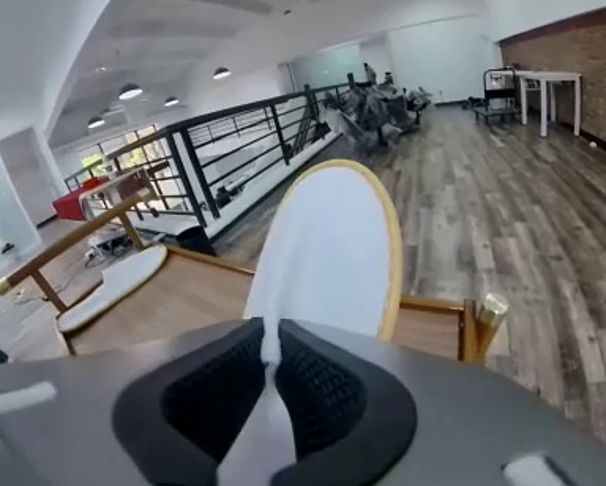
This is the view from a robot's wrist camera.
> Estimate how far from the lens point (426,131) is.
Roughly 328.8 cm
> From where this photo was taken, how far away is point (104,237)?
Roughly 206.3 cm
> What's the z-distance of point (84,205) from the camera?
Roughly 132.4 cm
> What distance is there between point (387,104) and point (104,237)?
Roughly 410.9 cm
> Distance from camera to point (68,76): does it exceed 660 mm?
Yes
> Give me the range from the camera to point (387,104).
Roughly 311.4 cm
